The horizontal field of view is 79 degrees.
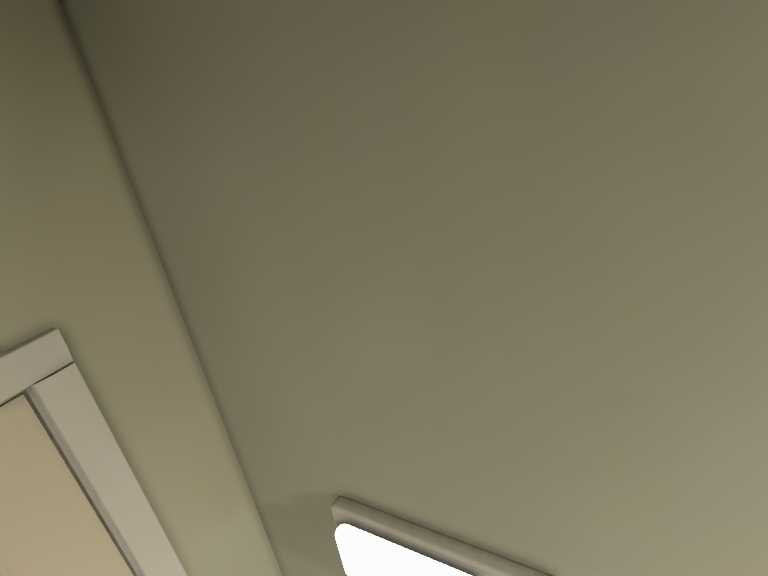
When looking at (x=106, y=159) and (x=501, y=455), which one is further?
(x=106, y=159)

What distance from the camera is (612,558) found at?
537mm

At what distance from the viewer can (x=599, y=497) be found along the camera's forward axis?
50.6cm

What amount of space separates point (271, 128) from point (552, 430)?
1.441 ft

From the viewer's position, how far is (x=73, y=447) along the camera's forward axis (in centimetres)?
61.5

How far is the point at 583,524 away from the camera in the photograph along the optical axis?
535mm

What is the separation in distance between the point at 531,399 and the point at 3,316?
608mm

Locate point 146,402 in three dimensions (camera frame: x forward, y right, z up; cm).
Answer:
(71.2, -36.4, -17.5)

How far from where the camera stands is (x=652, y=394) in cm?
42.3

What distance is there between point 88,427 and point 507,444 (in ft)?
1.796

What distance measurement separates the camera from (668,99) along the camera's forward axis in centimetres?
32.0

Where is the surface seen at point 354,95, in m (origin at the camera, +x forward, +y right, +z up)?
(0.431, -0.027, 0.179)

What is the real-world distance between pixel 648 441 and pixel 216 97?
56.9 cm

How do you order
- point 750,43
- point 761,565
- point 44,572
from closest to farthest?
point 750,43 → point 761,565 → point 44,572

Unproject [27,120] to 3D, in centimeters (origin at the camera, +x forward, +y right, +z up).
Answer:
(54.5, -41.8, 19.6)

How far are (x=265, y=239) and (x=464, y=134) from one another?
0.289 metres

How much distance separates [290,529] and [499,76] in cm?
88.7

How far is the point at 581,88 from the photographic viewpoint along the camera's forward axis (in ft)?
1.121

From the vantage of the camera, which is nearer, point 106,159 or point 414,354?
point 414,354

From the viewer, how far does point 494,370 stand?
19.56 inches

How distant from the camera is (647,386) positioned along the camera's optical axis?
421 mm

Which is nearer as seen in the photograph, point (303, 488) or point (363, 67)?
point (363, 67)

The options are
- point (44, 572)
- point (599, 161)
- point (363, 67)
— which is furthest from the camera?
point (44, 572)
